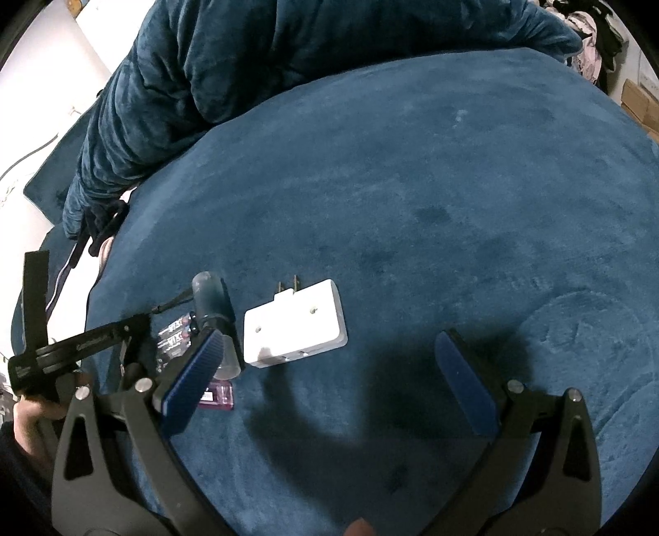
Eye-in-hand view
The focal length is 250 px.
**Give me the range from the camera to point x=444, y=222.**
Around 168 mm

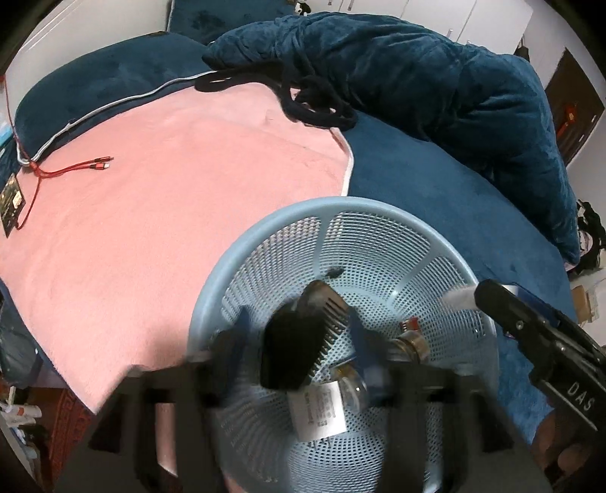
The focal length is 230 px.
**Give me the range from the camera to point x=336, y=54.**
Around 422 mm

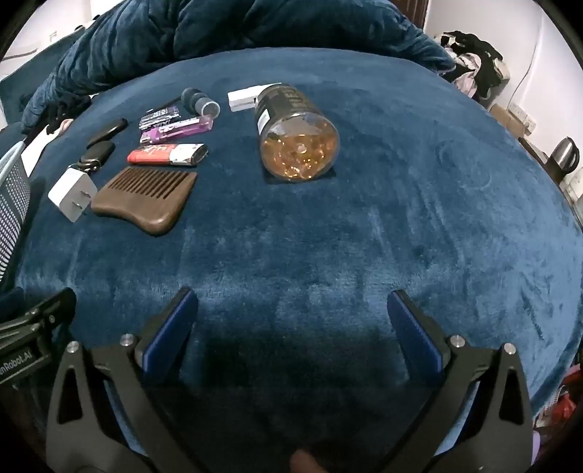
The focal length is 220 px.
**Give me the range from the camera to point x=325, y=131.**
Around 114 mm

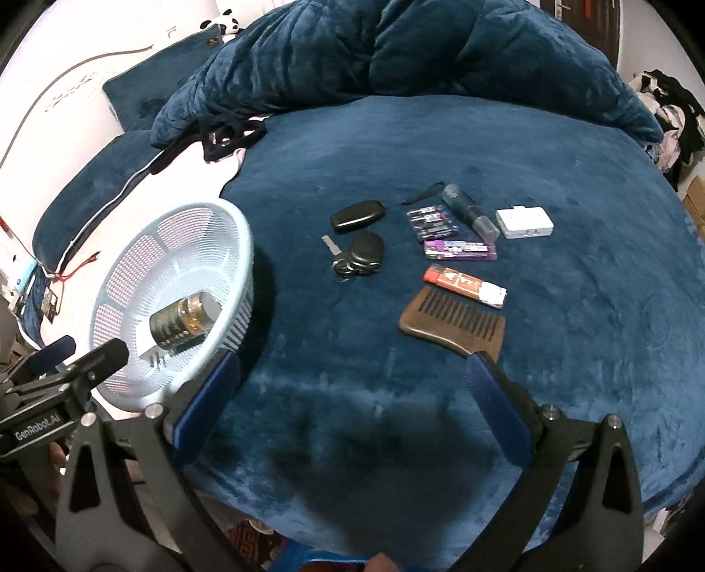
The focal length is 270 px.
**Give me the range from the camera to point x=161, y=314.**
Around 243 mm

